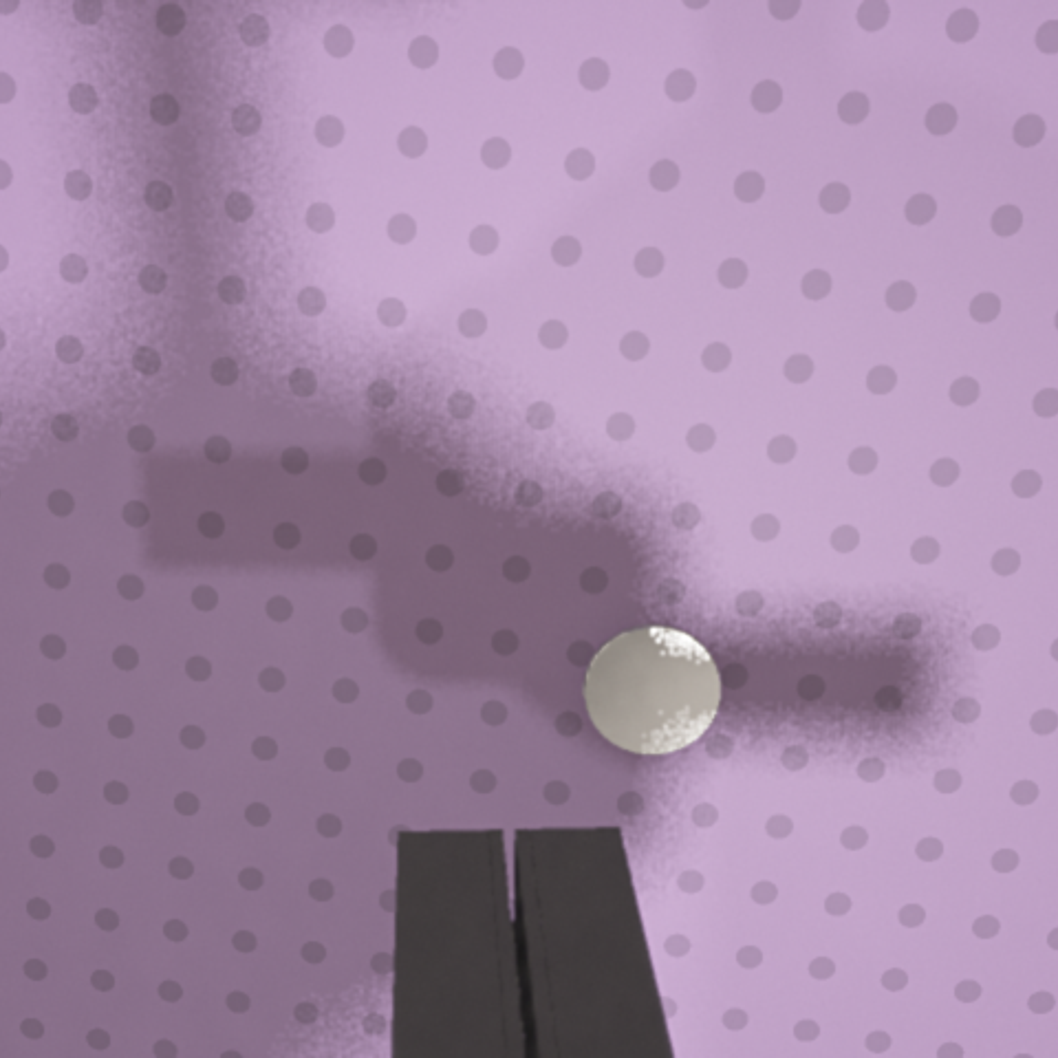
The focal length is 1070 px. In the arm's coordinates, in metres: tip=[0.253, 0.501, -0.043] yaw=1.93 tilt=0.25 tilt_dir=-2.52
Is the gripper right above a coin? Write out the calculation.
Coin: at (651, 688)
Where the gripper would land: (505, 691)
Offset right in the image ≈ 0.022 m
Offset up in the image ≈ 0.001 m
Image right, in the arm's axes = (cos(yaw), sin(yaw)) = (cos(1.93), sin(1.93)) = (-0.352, 0.936)
Image up, in the arm's axes = (-sin(yaw), cos(yaw)) = (-0.936, -0.352)
Move = offset right × image right + offset up × image up = 0.022 × (-0.352, 0.936) + 0.001 × (-0.936, -0.352) = (-0.009, 0.020) m
New position = tip + move = (0.253, 0.501) + (-0.009, 0.020) = (0.244, 0.521) m
Distance to move = √((-0.009)² + 0.020²) = 0.022 m
Lined up (within 0.02 m)? 0.022 ≥ 0.02, so no
